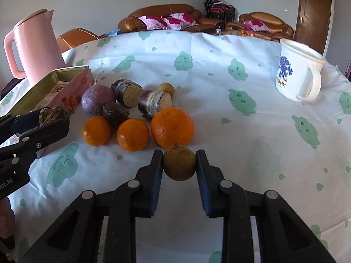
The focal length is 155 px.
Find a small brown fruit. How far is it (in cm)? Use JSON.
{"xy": [179, 163], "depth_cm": 10.5}
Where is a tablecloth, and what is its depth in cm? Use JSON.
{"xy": [251, 123], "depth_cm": 19.2}
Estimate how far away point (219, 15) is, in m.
3.127
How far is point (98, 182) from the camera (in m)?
0.137
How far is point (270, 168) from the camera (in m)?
0.139
